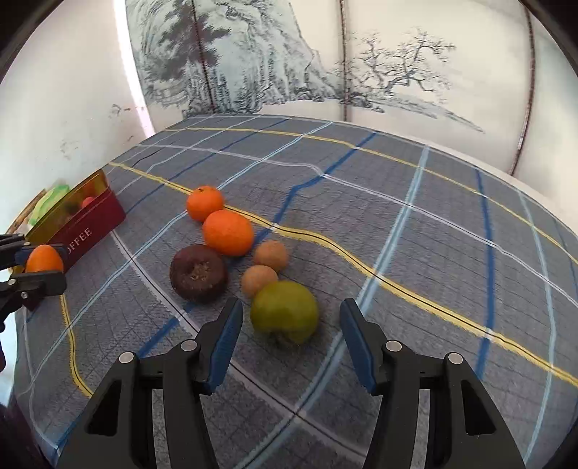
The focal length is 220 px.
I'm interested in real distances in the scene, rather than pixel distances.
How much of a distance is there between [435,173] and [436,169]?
0.69 inches

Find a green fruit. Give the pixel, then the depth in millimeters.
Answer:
(284, 312), 110 millimeters

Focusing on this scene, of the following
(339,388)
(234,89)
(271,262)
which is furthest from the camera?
(234,89)

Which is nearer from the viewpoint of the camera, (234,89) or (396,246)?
(396,246)

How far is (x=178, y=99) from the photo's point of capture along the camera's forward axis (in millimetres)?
714

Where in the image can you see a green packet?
(53, 195)

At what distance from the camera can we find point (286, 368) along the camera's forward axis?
0.381 feet

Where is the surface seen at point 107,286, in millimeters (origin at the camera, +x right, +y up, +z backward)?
(-182, -42, -164)

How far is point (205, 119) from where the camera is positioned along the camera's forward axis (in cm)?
58.8

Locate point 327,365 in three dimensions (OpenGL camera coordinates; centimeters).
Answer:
(2.2, -7.0, -11.5)

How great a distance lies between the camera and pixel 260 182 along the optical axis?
0.842 feet

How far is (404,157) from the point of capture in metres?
0.295

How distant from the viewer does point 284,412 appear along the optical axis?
3.82 inches

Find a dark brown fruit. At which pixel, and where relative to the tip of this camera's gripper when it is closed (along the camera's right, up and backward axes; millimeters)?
[198,273], offset (-62, 17, -11)

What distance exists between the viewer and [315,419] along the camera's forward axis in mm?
93

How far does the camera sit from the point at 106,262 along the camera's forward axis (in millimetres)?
188

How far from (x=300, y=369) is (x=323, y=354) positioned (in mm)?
16

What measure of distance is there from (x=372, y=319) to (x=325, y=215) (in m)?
0.108

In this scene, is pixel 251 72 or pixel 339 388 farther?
pixel 251 72

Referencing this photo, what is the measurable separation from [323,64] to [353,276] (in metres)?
0.594
